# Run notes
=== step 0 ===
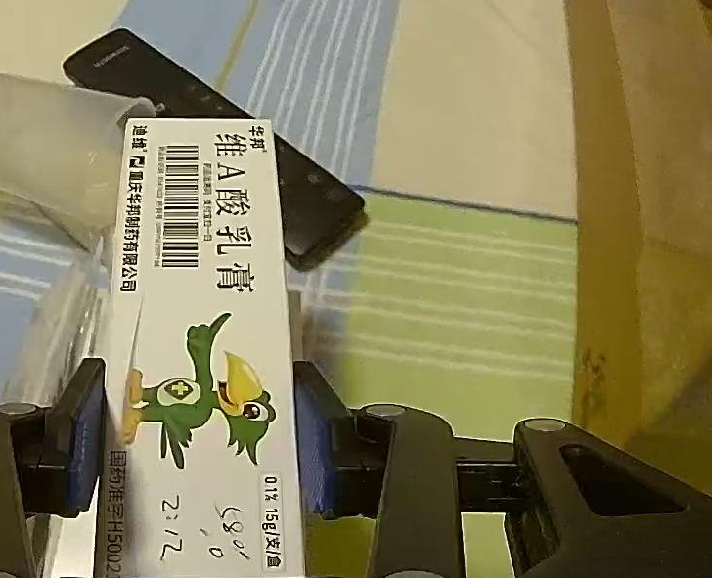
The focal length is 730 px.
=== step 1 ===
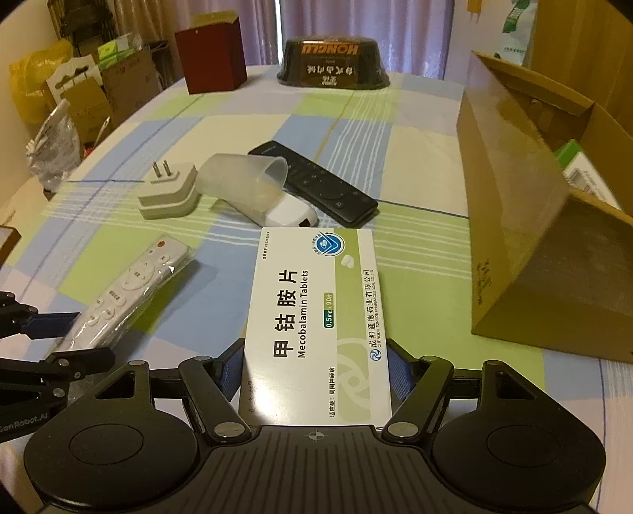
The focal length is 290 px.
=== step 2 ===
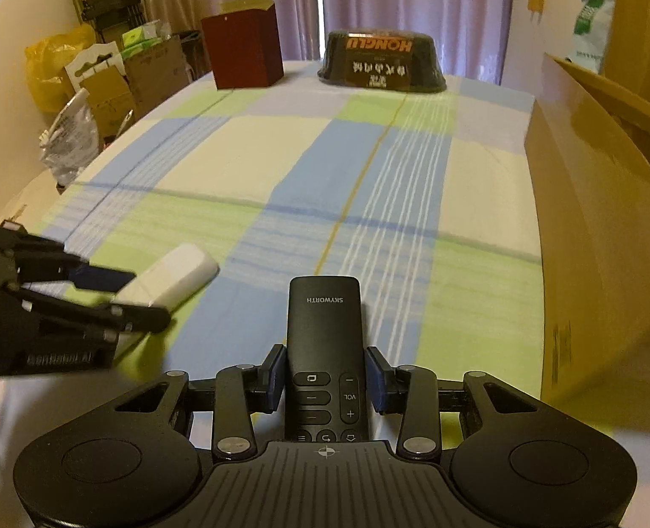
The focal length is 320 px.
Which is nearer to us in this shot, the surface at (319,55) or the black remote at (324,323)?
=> The black remote at (324,323) is closer.
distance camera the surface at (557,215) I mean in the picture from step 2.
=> The surface at (557,215) sits about 187 mm away.
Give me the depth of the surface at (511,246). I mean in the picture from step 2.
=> About 218 mm from the camera.
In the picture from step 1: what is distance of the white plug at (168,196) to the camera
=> Around 252 mm.
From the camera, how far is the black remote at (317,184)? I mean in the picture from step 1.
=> Roughly 263 mm.
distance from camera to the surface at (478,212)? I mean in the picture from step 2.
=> It's 244 mm away.
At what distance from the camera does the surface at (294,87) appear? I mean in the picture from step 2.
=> That's 455 mm.
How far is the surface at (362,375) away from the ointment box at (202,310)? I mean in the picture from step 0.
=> They're about 121 mm apart.
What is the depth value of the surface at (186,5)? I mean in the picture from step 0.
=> Estimated at 359 mm.
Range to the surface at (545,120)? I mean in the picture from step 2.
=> 233 mm, roughly.
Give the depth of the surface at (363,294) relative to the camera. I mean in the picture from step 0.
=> The surface at (363,294) sits about 270 mm away.
